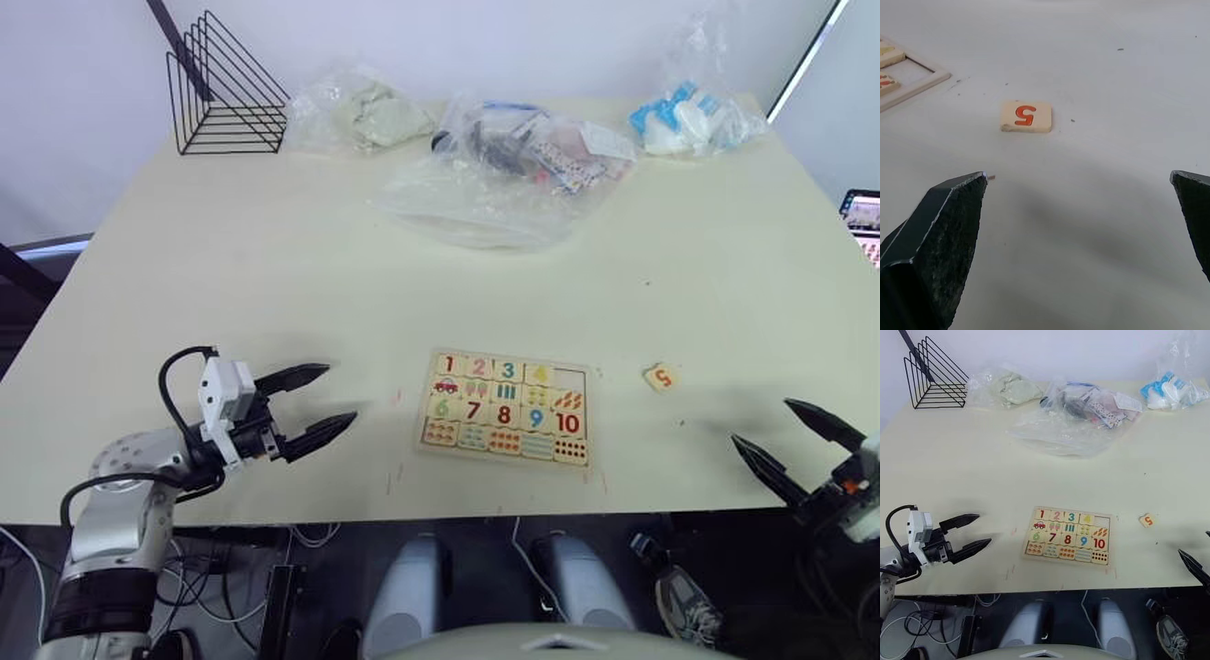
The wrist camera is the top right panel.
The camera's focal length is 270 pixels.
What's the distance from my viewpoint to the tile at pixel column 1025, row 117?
Somewhere near 185 mm.
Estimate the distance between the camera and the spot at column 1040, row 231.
Estimated at 130 mm.
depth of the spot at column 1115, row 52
258 mm or so.
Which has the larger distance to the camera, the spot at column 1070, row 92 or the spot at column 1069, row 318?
That would be the spot at column 1070, row 92.
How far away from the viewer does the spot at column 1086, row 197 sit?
Estimated at 144 mm.
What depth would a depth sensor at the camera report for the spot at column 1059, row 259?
121 mm from the camera.
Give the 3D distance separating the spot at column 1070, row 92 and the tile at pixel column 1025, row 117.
~48 mm
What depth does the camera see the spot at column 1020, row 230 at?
Looks like 129 mm.
